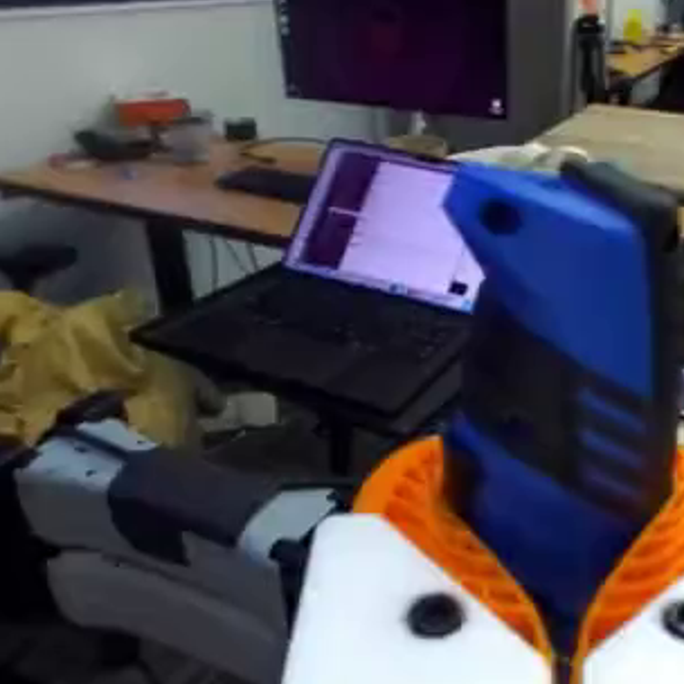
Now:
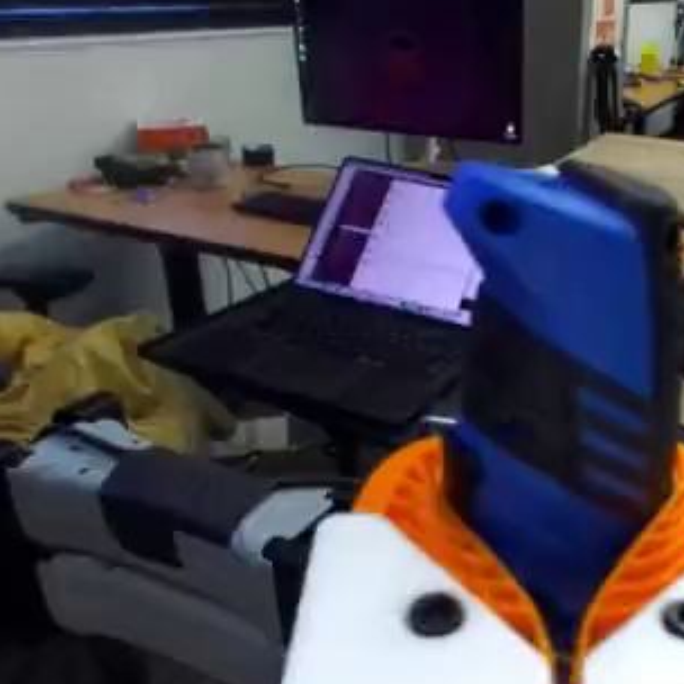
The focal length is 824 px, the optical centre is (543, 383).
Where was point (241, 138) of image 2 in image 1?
[223, 111]
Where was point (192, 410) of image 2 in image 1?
[181, 389]
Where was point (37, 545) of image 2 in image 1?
[45, 543]
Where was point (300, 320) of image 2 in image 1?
[290, 304]
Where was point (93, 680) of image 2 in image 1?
[88, 656]
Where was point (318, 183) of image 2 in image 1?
[303, 158]
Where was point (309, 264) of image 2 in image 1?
[298, 246]
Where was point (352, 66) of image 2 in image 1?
[336, 39]
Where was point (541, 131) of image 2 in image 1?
[527, 106]
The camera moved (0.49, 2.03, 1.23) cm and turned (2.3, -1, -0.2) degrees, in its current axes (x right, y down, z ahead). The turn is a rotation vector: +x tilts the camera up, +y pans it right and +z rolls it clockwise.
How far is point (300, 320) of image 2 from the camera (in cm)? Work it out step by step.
Same point in image 1: (290, 304)
Lens distortion: small
With the camera's turn undone = (290, 304) rotated by (-2.3, 1, 0.2) degrees = (307, 337)
Shift in y = 337 - 320 = 17 px
Pixels from centre = 337 - 383 = -46 px
Depth = (focal length * move down - pixels from centre * move ahead) / shift = (824 * 2.03 - (-46) * 1.23) / 17 = (1672.72 - (-56.58)) / 17 = 1729.3 / 17 = 101.7 cm
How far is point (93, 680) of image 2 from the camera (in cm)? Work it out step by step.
Same point in image 1: (88, 656)
Lens distortion: small
With the camera's turn undone = (88, 656) rotated by (-2.3, 1, 0.2) degrees = (99, 689)
Shift in y = 689 - 680 = 9 px, too small to triangulate
Depth by eye: about 159.0 cm
